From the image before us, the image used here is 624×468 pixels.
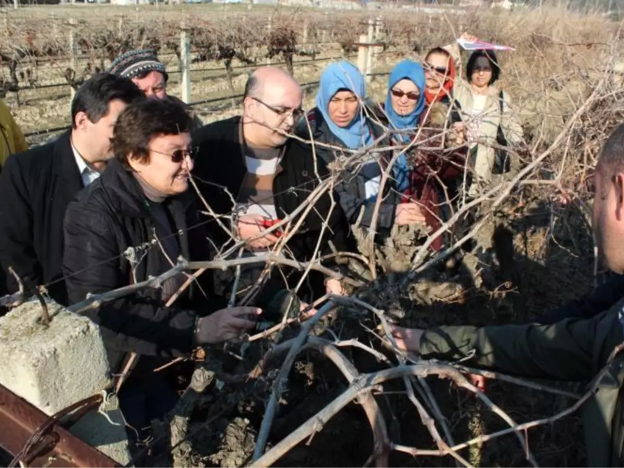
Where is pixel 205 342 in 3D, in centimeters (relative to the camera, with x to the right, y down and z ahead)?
(-35, 36, 189)

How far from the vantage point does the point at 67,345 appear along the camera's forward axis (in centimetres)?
108

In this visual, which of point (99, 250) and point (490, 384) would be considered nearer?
point (99, 250)

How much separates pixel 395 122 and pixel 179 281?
181cm

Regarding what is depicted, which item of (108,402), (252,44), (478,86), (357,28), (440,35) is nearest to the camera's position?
(108,402)

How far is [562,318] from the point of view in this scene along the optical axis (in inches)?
76.8

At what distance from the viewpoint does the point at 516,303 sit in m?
2.97

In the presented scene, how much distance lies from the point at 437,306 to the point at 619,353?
110cm

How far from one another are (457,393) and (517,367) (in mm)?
633

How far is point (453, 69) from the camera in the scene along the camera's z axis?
3.85 metres

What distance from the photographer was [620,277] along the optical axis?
201 cm

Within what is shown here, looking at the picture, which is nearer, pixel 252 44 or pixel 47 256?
pixel 47 256

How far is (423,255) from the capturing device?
236cm

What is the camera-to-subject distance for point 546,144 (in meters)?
3.63

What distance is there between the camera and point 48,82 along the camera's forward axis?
14425 mm

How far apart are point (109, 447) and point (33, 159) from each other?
5.22 feet

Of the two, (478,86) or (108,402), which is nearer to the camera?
(108,402)

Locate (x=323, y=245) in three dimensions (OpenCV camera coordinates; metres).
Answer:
(0.06, 0.06, 2.98)

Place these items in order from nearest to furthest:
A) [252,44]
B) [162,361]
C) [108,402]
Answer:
[108,402] < [162,361] < [252,44]

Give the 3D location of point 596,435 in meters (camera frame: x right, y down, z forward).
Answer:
(0.70, 0.50, 1.39)

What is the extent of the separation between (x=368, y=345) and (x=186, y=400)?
2.62ft

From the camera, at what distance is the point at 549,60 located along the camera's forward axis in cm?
458

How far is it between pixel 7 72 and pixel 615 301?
12887 mm
